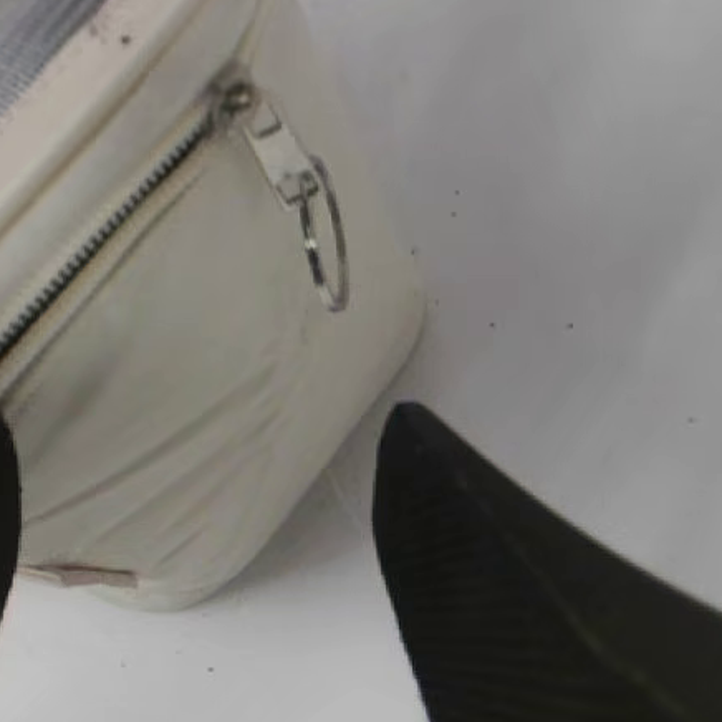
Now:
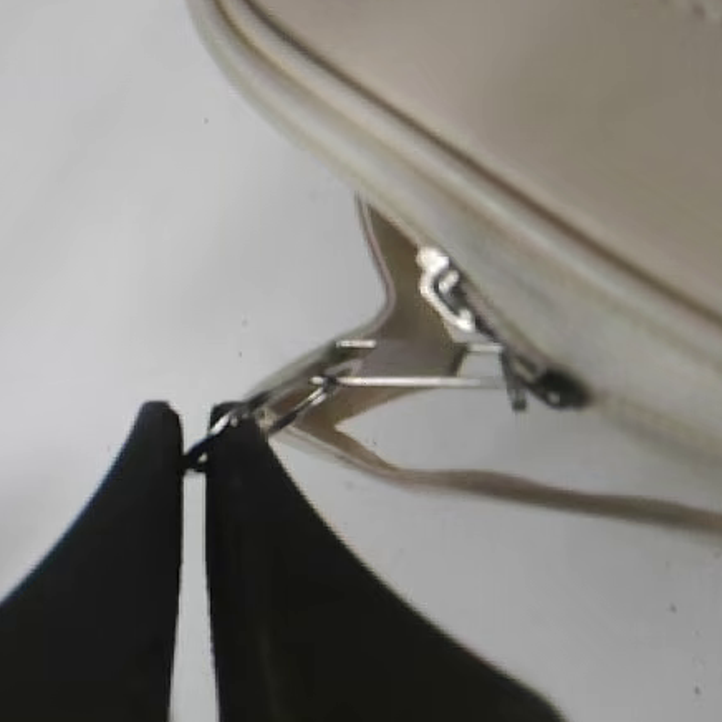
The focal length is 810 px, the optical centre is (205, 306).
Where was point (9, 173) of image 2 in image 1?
out of view
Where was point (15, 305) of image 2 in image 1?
out of view
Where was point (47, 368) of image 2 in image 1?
out of view
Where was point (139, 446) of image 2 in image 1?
on the gripper
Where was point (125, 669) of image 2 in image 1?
on the gripper
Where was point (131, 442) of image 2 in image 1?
on the gripper
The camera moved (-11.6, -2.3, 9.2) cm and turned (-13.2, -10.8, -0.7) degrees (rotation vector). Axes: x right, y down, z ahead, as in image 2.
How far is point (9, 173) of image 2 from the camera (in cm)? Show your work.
Match in image 1: out of view, so can't triangulate
Estimated depth ≈ 32.6 cm
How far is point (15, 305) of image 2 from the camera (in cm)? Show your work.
Match in image 1: out of view, so can't triangulate
Estimated depth ≈ 31.0 cm
